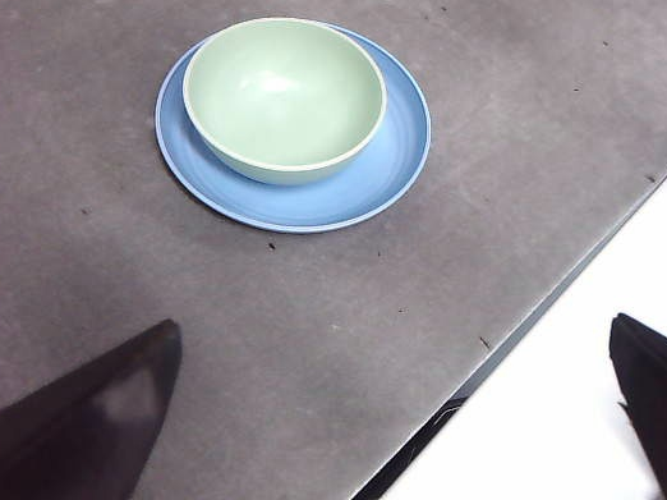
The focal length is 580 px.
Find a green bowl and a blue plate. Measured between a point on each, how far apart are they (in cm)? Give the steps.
Green bowl: pixel (284, 96), depth ≈ 46.5 cm
Blue plate: pixel (335, 202), depth ≈ 42.1 cm
Offset across the image ≈ 9.6 cm
Depth offset = 46.5 − 42.1 = 4.4 cm
Distance = √(offset across the image² + depth offset²) = √(9.6² + 4.4²) = 10.6 cm
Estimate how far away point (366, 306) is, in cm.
38.8
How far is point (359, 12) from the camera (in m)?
0.545
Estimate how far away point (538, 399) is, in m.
0.373
